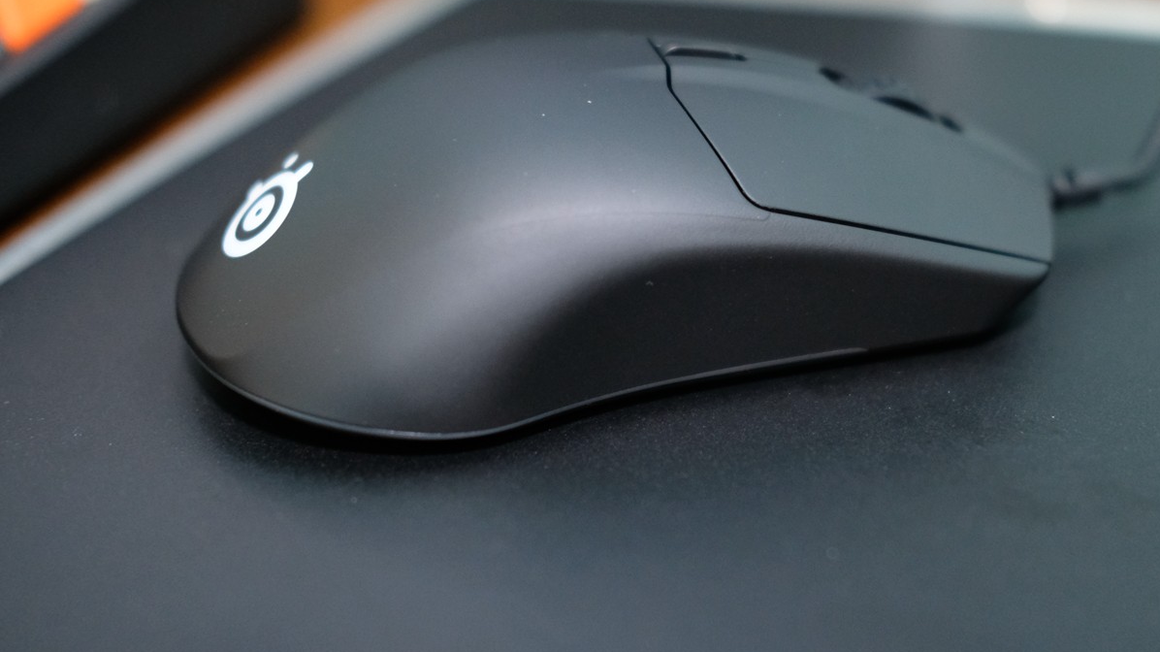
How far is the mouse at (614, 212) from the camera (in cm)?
26.8
